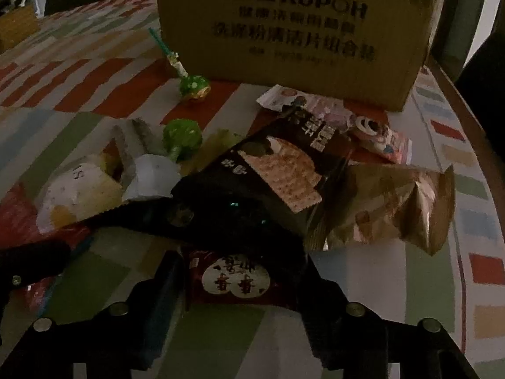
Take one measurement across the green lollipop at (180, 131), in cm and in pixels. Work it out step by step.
Real size ≈ 2.6 cm
Endpoints: (177, 118), (188, 157)
Size in pixels = √((188 − 177)² + (157 − 118)²) = 41 px
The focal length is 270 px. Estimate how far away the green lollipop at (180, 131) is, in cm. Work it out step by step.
Depth = focal length × real size ÷ size in pixels = 270 × 2.6 ÷ 41 = 17.1 cm
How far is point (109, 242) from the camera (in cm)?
13.7
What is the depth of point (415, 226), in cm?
10.7
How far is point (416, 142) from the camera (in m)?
0.19
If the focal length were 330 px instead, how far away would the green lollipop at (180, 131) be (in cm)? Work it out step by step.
Depth = focal length × real size ÷ size in pixels = 330 × 2.6 ÷ 41 = 20.9 cm
